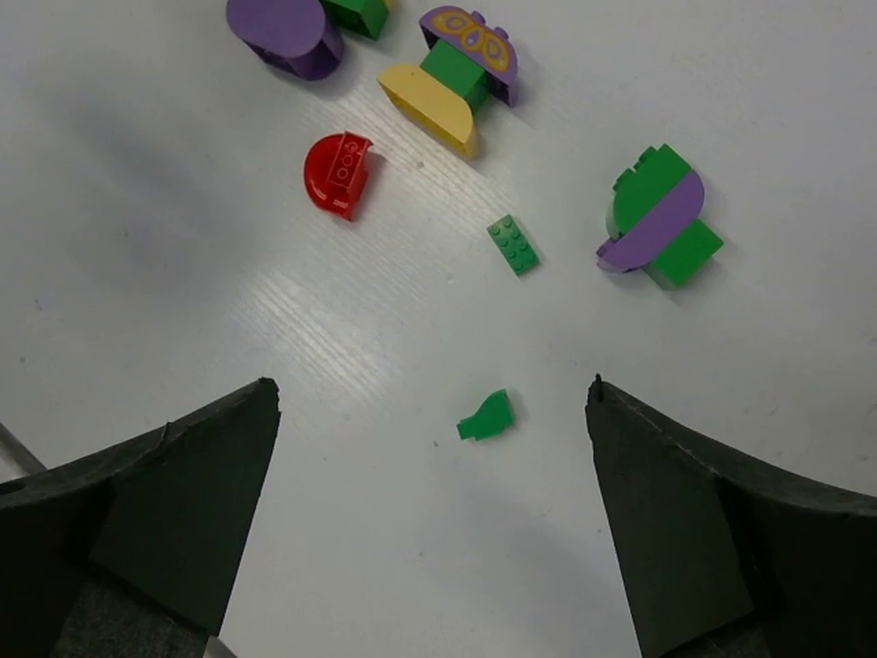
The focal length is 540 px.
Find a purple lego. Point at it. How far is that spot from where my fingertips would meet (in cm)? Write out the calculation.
Where the fingertips would meet: at (430, 393), depth ≈ 14.9 cm
Purple lego: at (291, 33), depth ≈ 30.5 cm
Forward = object depth − fingertip depth = 30.5 − 14.9 = 15.6 cm
Right of the fingertips ≈ -8.5 cm
Down from the fingertips ≈ -18.6 cm
Total distance = √(forward² + right² + down²) = √(15.6² + (-8.5)² + (-18.6)²) = 25.7 cm
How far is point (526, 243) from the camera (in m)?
0.307
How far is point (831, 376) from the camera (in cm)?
28.9
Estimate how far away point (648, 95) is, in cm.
30.4
